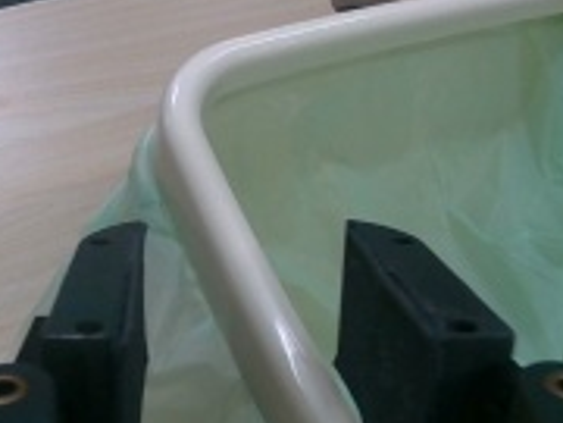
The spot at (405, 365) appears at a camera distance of 8.1 centimeters.
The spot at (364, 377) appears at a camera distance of 9.5 centimeters.
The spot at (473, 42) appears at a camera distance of 21.3 centimeters.
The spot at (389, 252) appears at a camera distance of 9.5 centimeters.
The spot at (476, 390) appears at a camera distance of 7.5 centimeters.
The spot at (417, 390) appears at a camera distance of 7.8 centimeters.
